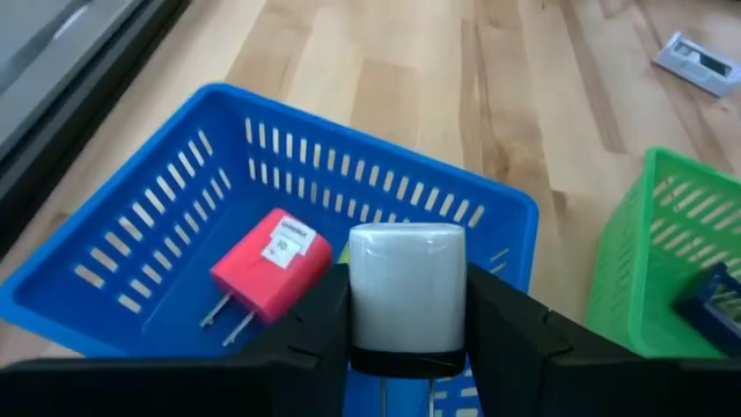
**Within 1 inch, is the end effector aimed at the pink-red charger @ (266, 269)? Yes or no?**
no

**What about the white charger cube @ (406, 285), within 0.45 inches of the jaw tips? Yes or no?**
no

